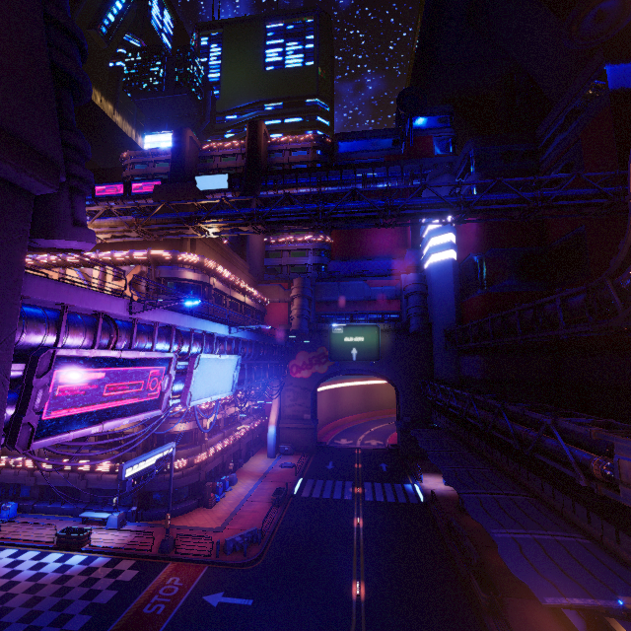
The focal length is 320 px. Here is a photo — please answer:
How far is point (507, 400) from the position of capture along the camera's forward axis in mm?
21141

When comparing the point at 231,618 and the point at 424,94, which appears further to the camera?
the point at 424,94

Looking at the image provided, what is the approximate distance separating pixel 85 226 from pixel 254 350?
69.1 feet

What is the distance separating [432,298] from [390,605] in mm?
36249

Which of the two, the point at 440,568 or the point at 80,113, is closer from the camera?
the point at 440,568

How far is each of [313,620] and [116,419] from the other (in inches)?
573

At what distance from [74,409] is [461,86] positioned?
3402 inches

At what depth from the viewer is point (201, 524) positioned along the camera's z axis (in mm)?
25672

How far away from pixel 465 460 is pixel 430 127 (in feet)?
186

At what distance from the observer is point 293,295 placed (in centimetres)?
4634

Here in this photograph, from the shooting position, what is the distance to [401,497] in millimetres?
31172

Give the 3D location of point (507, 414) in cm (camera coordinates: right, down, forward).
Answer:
(1240, 641, 2041)

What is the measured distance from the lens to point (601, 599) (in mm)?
10023

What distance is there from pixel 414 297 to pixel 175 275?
101 ft

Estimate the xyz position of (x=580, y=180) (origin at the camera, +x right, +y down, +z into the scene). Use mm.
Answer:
(25945, -13190, 30922)

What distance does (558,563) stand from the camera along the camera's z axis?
11836 millimetres

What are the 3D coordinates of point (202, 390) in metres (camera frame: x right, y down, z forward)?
(-7.15, 4.77, 19.97)

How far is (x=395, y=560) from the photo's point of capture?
2136 centimetres

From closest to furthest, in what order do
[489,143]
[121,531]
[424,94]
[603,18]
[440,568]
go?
[440,568], [121,531], [603,18], [489,143], [424,94]

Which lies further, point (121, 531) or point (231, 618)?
point (121, 531)

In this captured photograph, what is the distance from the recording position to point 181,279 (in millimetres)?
29594

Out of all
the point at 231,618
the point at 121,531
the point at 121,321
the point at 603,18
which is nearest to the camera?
the point at 121,321

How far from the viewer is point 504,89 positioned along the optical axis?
64.4 meters
